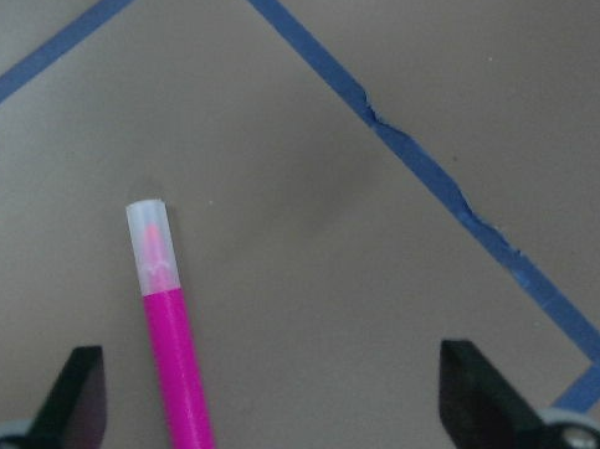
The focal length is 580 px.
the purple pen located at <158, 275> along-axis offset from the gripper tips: 2in
